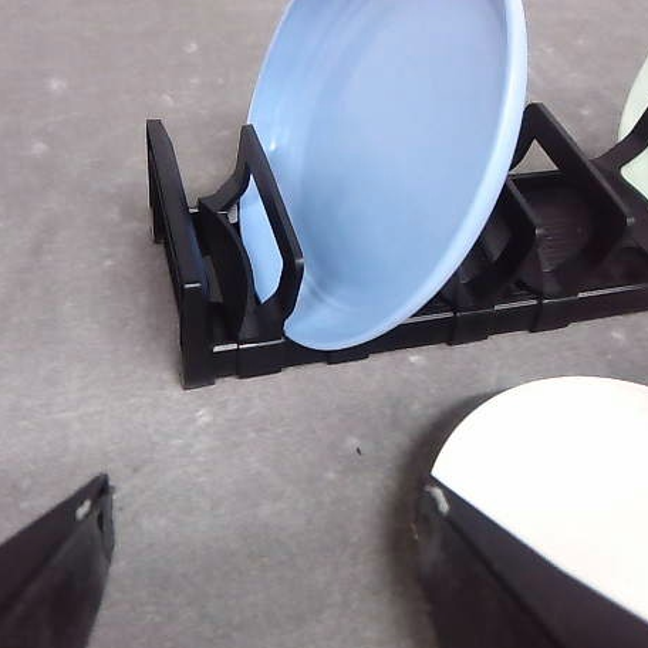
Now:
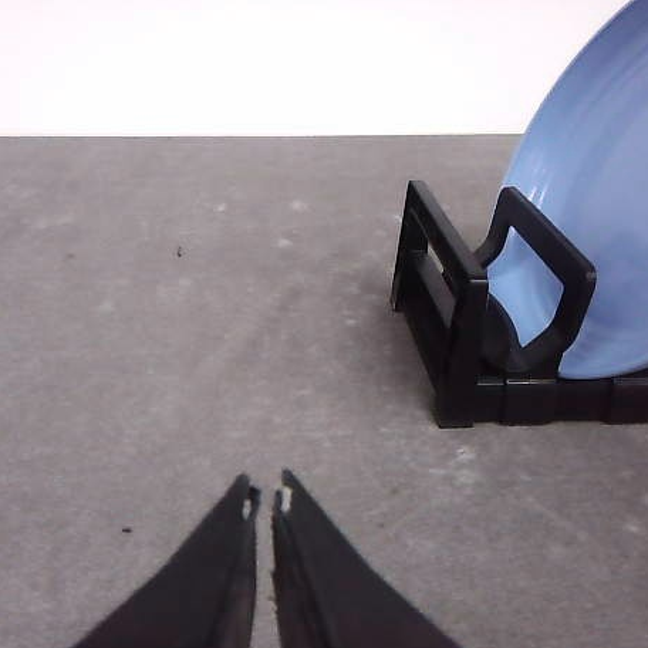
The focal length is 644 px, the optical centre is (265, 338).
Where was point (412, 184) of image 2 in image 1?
[149, 126]
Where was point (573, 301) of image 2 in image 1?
[287, 285]
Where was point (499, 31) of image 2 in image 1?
out of view
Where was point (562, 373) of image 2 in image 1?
[286, 334]
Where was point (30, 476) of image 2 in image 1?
out of view
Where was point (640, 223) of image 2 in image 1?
[361, 177]
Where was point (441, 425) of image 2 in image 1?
[185, 387]
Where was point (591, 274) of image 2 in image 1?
[300, 261]
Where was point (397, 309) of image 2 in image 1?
[156, 240]
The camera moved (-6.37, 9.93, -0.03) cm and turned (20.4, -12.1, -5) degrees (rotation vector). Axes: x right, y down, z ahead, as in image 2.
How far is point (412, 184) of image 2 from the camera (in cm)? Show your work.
Same point in image 1: (149, 126)
Lens distortion: small
With the camera's turn undone = (149, 126) rotated by (-20.4, 12.1, 5) degrees = (298, 361)
Disparity in y = 361 − 184 = 177 px
Pixels from centre = 361 − 338 = 23 px
Depth = (focal length × move down − pixels from centre × move ahead) ÷ disparity = (644 × 9.93 − 23 × (-0.03)) ÷ 177 = (6394.92 − (-0.69)) ÷ 177 = 6395.61 ÷ 177 = 36.1 cm
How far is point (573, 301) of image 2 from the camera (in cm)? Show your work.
Same point in image 1: (287, 285)
Lens distortion: small
With the camera's turn undone = (287, 285) rotated by (-20.4, 12.1, 5) degrees = (425, 530)
Disparity in y = 530 − 301 = 229 px
Pixels from centre = 530 − 338 = 192 px
Depth = (focal length × move down − pixels from centre × move ahead) ÷ disparity = (644 × 9.93 − 192 × (-0.03)) ÷ 229 = (6394.92 − (-5.76)) ÷ 229 = 6400.68 ÷ 229 = 28.0 cm
